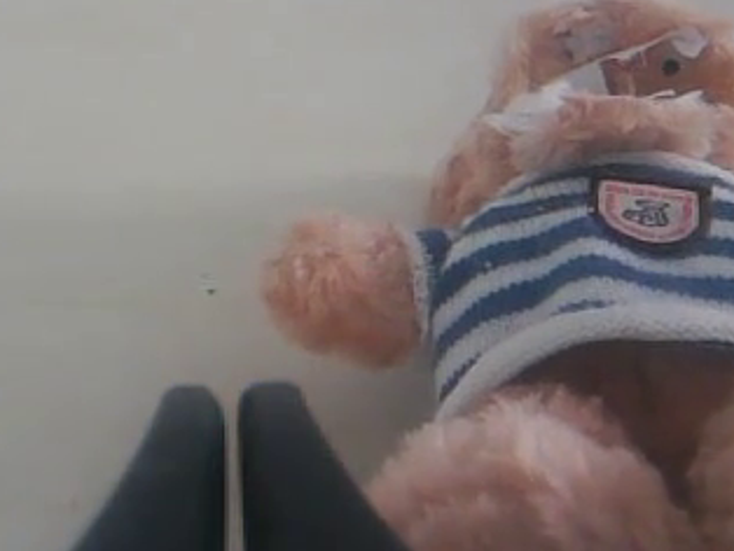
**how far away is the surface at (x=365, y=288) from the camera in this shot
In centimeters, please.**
34.0 cm, roughly.

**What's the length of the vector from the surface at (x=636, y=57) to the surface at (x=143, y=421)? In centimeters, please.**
I'd say 19.8 cm.

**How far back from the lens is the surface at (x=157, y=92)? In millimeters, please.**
The camera is 541 mm from the surface at (x=157, y=92).

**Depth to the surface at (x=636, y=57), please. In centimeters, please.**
37.7 cm.

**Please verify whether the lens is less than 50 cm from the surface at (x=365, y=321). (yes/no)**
yes

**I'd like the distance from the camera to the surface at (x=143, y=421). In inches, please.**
The camera is 14.8 in from the surface at (x=143, y=421).

